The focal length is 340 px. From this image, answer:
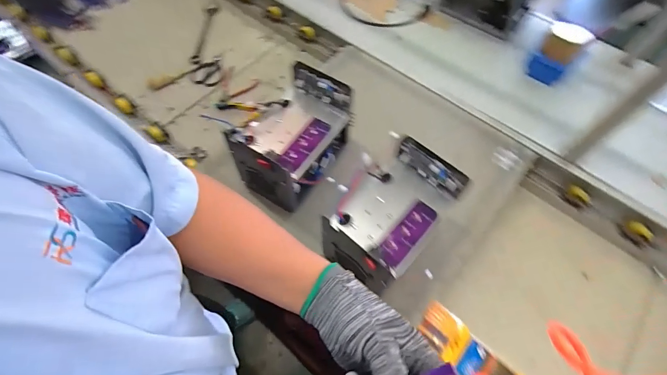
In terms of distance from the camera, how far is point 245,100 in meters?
1.009

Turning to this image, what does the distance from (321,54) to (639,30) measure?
3.037 feet

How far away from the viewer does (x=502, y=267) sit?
80.4cm

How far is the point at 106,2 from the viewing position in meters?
1.189

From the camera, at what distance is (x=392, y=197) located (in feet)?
2.076

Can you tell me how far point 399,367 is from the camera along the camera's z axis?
0.918ft

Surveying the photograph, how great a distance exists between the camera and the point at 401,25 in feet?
3.523

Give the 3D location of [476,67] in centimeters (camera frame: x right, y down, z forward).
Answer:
(44.5, -37.5, 105.8)

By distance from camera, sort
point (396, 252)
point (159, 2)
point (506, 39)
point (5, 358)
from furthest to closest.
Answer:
point (159, 2), point (506, 39), point (396, 252), point (5, 358)

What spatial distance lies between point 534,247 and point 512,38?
0.679 meters

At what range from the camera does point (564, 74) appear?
3.310ft

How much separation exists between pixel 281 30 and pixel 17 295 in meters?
1.127

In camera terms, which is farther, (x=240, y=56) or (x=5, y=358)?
(x=240, y=56)

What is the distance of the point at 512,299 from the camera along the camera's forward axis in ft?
2.604

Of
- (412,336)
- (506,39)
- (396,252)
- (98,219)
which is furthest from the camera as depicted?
(506,39)

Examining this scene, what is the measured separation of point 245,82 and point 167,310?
863mm

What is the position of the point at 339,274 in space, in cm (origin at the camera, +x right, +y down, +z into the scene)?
(0.6, 8.8, 34.3)

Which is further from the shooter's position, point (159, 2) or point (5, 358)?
point (159, 2)

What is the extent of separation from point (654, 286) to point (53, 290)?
3.571ft

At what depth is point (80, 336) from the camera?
0.198 meters

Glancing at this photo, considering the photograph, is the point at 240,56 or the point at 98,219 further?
the point at 240,56

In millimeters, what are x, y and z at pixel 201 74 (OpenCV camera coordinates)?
(-406, -349, 1048)

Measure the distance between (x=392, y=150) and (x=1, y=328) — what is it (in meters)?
0.590
